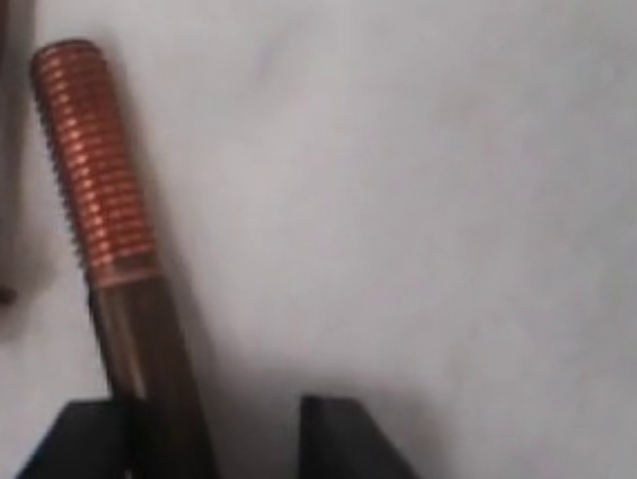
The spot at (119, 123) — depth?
11.4 cm
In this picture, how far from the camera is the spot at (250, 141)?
11.8 cm
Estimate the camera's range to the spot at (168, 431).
11.1 cm
